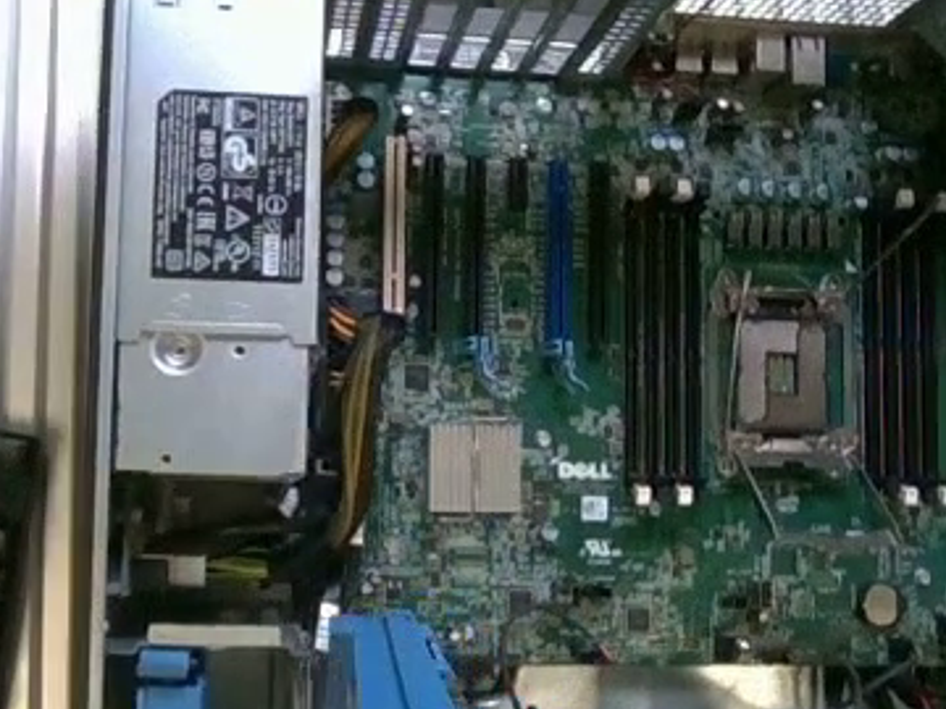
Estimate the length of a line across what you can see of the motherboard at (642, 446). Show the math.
Real span ≈ 28.9 cm
Opposite edges: (636, 81), (647, 661)
Span in the image = √((647 - 636)² + (661 - 81)²) = 580 px
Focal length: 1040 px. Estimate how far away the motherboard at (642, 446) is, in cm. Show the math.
Depth = focal length × real span / span in the image = 1040 × 28.9 / 580 = 51.8 cm
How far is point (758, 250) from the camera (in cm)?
51.7
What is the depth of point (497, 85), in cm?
51.5
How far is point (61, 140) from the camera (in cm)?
51.3
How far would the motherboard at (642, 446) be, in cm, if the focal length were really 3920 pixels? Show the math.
Depth = focal length × real span / span in the image = 3920 × 28.9 / 580 = 195.3 cm
